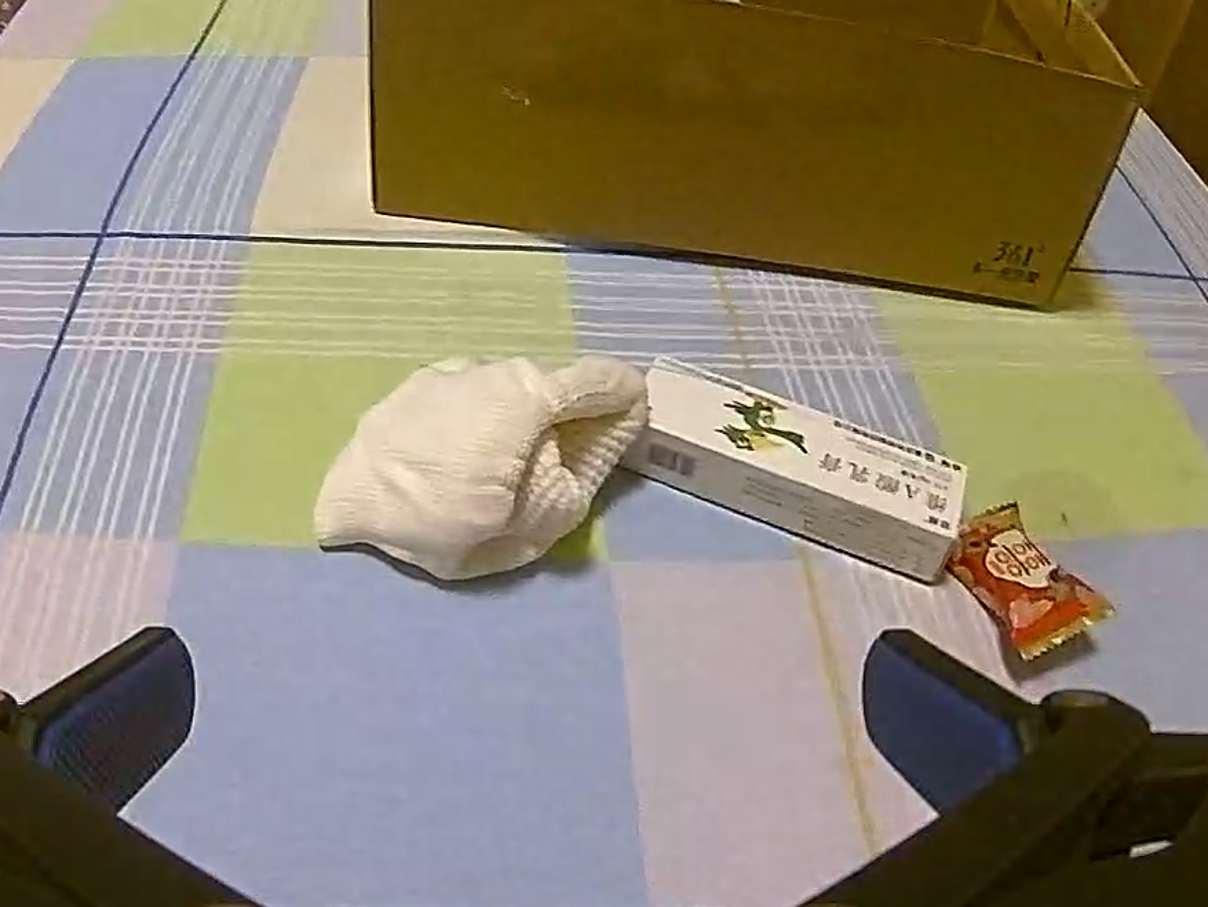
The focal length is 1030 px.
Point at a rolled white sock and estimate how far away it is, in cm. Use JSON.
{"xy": [484, 467], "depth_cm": 30.7}
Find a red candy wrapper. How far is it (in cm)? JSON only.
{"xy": [1028, 578], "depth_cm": 32.4}
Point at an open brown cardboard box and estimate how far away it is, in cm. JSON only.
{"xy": [738, 134], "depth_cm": 41.6}
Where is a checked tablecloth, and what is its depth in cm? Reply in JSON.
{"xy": [422, 658], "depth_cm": 31.1}
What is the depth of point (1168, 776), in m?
0.08
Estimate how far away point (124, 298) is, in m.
0.42
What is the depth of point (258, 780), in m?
0.28
